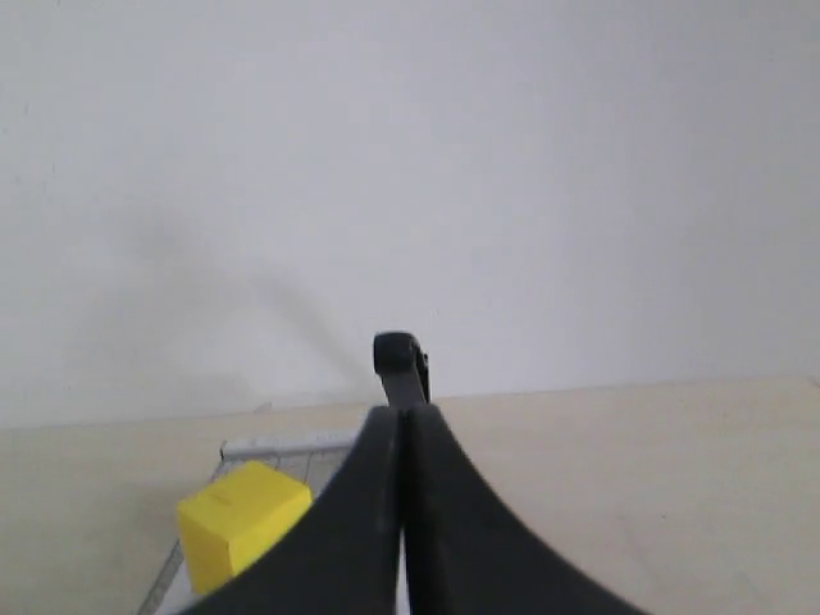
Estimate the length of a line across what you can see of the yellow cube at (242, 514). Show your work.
Physical size ≈ 7.9 cm
Endpoints: (185, 553), (294, 480)
Size in the image = √((294 − 185)² + (553 − 480)²) = 131 px
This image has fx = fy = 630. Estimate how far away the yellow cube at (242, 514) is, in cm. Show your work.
Distance = focal length × physical size / size in the image = 630 × 7.9 / 131 = 38.0 cm
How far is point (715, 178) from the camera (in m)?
0.617
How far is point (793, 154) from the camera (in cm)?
60.5
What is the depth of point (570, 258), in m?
0.651
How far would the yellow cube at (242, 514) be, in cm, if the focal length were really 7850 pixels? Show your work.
Distance = focal length × physical size / size in the image = 7850 × 7.9 / 131 = 473.4 cm
